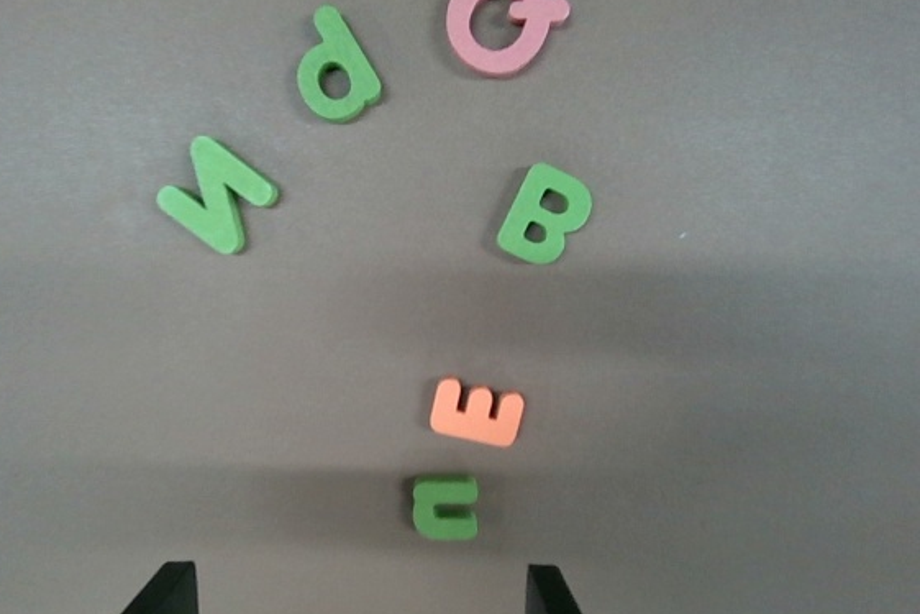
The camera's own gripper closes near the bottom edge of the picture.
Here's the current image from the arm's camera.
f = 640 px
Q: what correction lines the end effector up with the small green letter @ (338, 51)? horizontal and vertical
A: Jog 1.0 centimeters to the left and 16.0 centimeters up.
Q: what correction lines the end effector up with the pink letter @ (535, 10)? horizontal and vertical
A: Jog 5.3 centimeters to the right and 17.1 centimeters up.
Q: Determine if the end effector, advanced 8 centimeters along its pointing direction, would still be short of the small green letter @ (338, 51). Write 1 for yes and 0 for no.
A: 0
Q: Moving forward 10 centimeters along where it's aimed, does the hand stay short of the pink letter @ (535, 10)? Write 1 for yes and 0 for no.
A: 0
